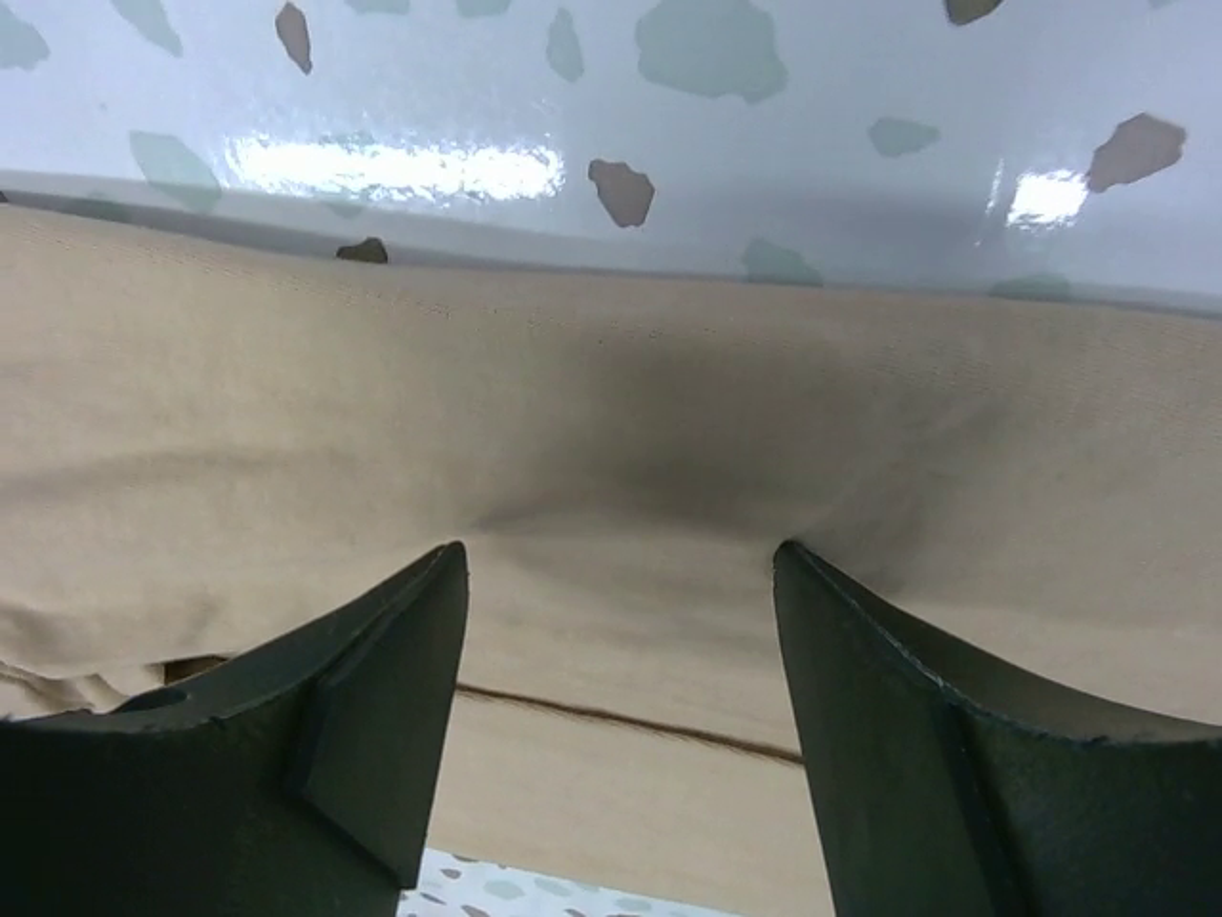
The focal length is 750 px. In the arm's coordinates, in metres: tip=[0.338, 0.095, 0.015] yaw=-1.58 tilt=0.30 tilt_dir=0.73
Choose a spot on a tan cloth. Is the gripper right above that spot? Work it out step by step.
Tan cloth: pixel (249, 430)
Going straight down, the gripper lands at: (621, 554)
Offset right in the image ≈ -0.075 m
Offset up in the image ≈ 0.020 m
Image right, in the arm's axes = (cos(yaw), sin(yaw)) = (cos(-1.58), sin(-1.58)) = (-0.009, -1.000)
Image up, in the arm's axes = (-sin(yaw), cos(yaw)) = (1.000, -0.009)
Move = offset right × image right + offset up × image up = -0.075 × (-0.009, -1.000) + 0.020 × (1.000, -0.009) = (0.021, 0.075) m
New position = tip + move = (0.338, 0.095) + (0.021, 0.075) = (0.359, 0.170) m
Distance to move = √(0.021² + 0.075²) = 0.078 m
Lined up (within 0.02 m)? 0.078 ≥ 0.02, so no
